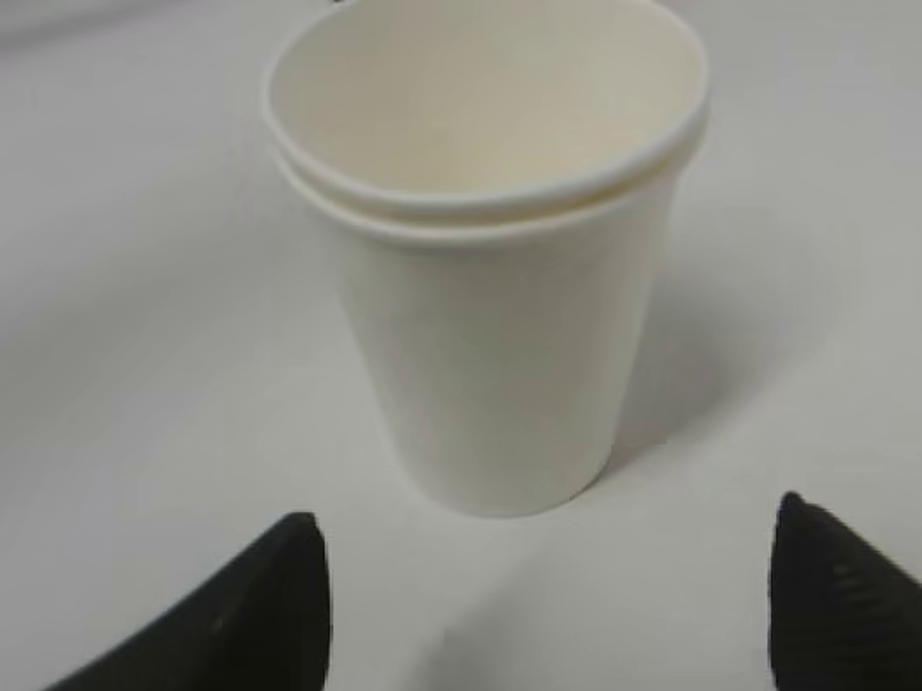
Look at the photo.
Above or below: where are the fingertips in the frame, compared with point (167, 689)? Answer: above
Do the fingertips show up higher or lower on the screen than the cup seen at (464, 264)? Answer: lower
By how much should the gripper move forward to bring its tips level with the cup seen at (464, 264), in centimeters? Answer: 2.4
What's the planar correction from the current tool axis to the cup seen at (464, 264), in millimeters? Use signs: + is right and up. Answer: (-12, 37)
